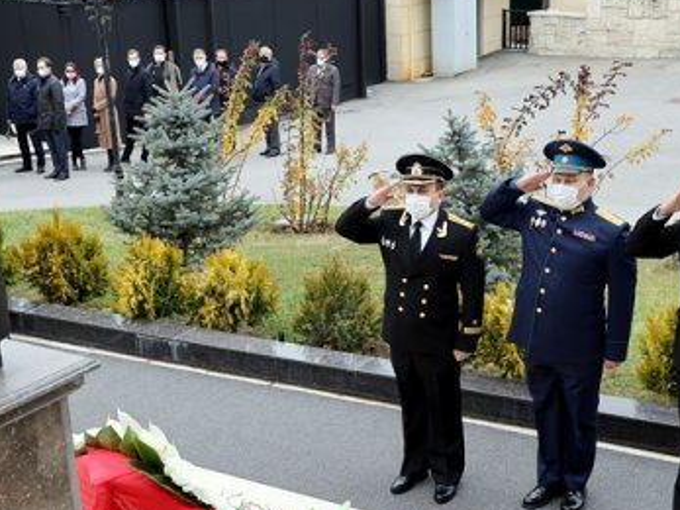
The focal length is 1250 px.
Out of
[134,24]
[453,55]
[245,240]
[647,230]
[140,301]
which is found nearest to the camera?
[647,230]

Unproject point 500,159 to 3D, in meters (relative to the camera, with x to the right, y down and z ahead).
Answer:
(1.21, -0.71, 9.54)

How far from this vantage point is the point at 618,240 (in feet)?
19.0

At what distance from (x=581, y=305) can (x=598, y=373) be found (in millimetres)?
372

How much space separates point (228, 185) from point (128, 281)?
194cm

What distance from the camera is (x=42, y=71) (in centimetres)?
1669

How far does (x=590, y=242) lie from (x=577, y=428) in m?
0.93

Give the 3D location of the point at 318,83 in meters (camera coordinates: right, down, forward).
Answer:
(-0.28, -2.24, 16.83)

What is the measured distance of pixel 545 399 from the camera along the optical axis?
6.09m

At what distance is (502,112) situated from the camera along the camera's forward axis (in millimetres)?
21694

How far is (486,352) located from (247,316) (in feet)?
6.76

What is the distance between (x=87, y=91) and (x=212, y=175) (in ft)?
26.8

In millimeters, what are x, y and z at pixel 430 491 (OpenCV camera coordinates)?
(469, 1228, 6428)

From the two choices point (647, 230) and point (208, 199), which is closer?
point (647, 230)

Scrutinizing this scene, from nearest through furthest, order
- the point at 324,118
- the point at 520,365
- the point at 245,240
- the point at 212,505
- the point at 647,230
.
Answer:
1. the point at 212,505
2. the point at 647,230
3. the point at 520,365
4. the point at 245,240
5. the point at 324,118

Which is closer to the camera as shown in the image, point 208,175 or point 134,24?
point 208,175

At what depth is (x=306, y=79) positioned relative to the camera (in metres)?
17.0

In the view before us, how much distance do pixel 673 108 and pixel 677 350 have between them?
53.8 feet

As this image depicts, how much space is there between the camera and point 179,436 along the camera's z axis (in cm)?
736

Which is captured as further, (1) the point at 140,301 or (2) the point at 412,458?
(1) the point at 140,301

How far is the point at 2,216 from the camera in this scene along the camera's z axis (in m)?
13.8

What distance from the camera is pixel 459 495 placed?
6.35 m

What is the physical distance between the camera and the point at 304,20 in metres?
23.3
